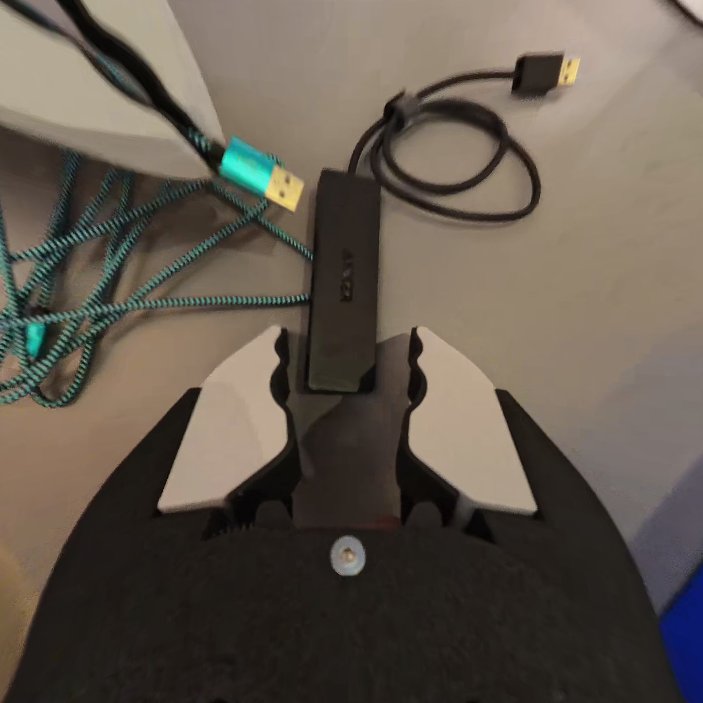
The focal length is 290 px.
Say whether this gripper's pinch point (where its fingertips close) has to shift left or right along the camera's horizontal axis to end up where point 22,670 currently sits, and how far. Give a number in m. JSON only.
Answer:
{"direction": "left", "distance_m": 0.045}

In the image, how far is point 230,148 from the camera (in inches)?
4.09

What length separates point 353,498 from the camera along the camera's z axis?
0.136 metres

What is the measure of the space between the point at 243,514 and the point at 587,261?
204 millimetres

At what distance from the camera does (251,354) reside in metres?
0.105

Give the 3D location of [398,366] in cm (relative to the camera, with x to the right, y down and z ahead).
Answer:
(2.3, 0.8, 14.7)

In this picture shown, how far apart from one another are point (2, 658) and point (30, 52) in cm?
21.0

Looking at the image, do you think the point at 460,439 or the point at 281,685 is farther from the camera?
the point at 460,439

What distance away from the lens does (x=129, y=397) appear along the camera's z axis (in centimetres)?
13.5

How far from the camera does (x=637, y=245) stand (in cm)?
16.9

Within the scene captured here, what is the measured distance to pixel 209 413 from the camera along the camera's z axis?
8.1cm

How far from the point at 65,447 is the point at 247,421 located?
0.113m

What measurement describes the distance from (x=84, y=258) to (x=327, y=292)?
12.0 centimetres

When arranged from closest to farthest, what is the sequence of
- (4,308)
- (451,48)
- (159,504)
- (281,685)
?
1. (281,685)
2. (159,504)
3. (4,308)
4. (451,48)

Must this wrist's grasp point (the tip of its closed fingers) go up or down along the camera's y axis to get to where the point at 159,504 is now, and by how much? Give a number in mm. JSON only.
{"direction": "down", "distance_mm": 41}

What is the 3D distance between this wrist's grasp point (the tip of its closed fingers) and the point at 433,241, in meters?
0.069

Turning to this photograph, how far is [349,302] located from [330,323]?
1.4 centimetres

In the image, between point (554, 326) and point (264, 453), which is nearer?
point (264, 453)

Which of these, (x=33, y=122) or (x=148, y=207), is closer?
(x=33, y=122)

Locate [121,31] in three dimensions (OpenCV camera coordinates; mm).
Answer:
(-64, -89, 82)

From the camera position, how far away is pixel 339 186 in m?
0.145

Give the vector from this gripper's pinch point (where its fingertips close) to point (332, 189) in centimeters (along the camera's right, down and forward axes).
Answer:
(-0.9, -7.0, 0.0)

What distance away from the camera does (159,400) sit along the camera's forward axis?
0.136 metres

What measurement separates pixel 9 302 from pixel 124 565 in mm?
140

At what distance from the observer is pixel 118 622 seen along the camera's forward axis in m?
0.042

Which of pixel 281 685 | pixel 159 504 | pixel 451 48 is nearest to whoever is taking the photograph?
pixel 281 685

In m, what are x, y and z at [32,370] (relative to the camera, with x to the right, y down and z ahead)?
(-0.131, 0.008, 0.121)
